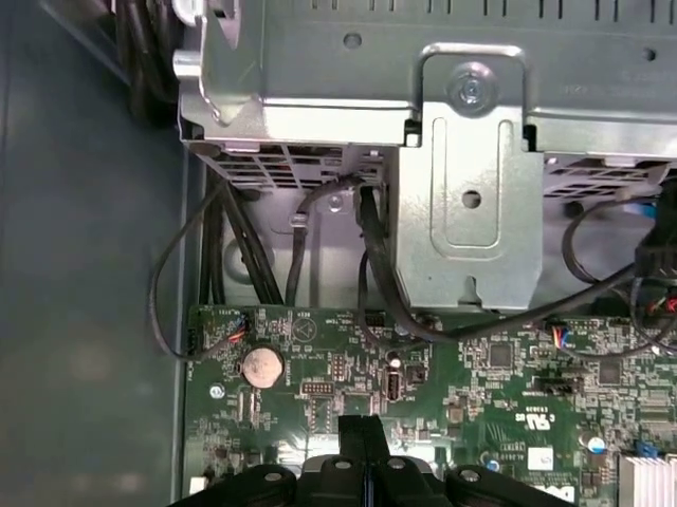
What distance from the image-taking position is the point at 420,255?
0.137 metres

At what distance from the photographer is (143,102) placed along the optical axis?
0.476 feet

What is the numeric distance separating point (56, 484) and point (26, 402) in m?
0.031

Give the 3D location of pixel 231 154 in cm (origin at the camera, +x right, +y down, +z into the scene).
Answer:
(-4.0, -3.9, 15.8)

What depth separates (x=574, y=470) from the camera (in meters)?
0.216

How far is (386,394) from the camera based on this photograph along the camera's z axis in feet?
0.702

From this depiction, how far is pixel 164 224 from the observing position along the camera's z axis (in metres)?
0.188

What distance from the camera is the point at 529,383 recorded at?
217mm

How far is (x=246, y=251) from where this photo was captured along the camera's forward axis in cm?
22.6

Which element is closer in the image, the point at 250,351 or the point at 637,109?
the point at 637,109

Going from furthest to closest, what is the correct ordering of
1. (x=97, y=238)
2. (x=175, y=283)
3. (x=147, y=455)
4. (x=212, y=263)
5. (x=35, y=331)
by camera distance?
(x=212, y=263) → (x=175, y=283) → (x=147, y=455) → (x=97, y=238) → (x=35, y=331)

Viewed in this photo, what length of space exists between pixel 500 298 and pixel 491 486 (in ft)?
0.192

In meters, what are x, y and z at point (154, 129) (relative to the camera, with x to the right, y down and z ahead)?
(-0.075, -0.053, 0.172)

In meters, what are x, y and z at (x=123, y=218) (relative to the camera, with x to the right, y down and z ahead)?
(-0.078, -0.015, 0.152)

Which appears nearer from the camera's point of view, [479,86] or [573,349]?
[479,86]

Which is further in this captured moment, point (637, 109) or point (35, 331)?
point (637, 109)

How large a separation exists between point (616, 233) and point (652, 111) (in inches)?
4.55

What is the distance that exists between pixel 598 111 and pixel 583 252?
0.385ft

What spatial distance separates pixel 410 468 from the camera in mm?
106

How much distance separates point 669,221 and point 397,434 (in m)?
0.155

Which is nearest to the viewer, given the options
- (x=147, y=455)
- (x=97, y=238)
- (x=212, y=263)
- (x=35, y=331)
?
(x=35, y=331)

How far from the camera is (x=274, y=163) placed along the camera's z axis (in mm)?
170

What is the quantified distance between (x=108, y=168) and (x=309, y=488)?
0.119 metres
